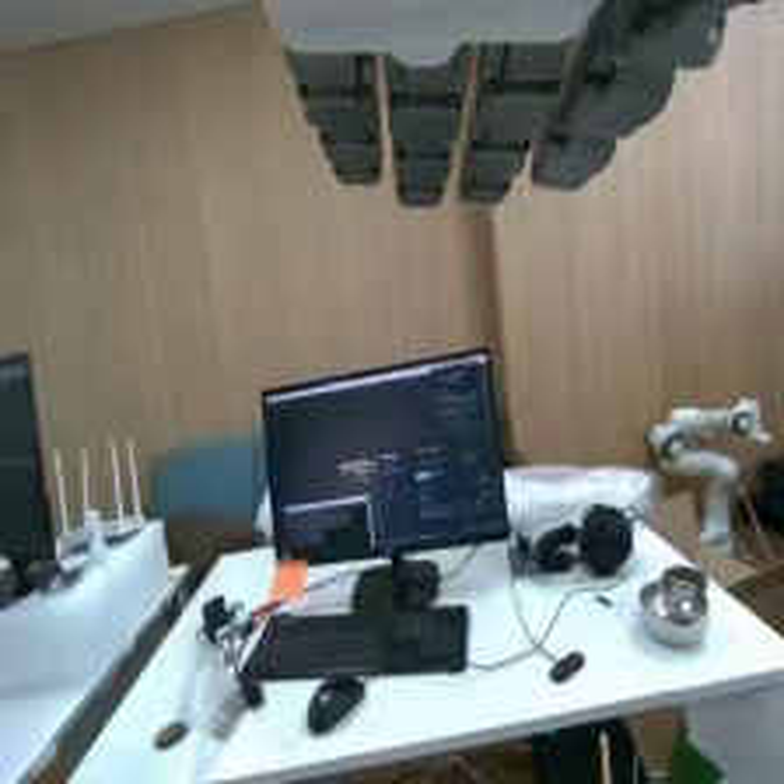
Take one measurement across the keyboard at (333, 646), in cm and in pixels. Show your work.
Actual size ≈ 43.5 cm
Edge pixels: (252, 651), (465, 638)
Size in the image = sqrt((465 - 252)^2 + (651 - 638)^2) = 213 px
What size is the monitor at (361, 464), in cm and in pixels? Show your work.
Actual size ≈ 53.0 cm
Edge pixels: (270, 477), (499, 446)
Size in the image = sqrt((499 - 270)^2 + (477 - 446)^2) = 231 px
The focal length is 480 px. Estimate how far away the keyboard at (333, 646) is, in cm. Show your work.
Depth = focal length * actual size / size in the image = 480 * 43.5 / 213 = 98.0 cm
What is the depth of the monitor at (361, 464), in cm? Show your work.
Depth = focal length * actual size / size in the image = 480 * 53.0 / 231 = 110.1 cm
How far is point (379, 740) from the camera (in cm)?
74.5
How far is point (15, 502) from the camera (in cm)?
100.1
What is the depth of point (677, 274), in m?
2.699
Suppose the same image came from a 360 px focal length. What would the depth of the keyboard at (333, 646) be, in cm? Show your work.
Depth = focal length * actual size / size in the image = 360 * 43.5 / 213 = 73.5 cm
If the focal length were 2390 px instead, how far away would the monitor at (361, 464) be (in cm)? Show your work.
Depth = focal length * actual size / size in the image = 2390 * 53.0 / 231 = 548.4 cm
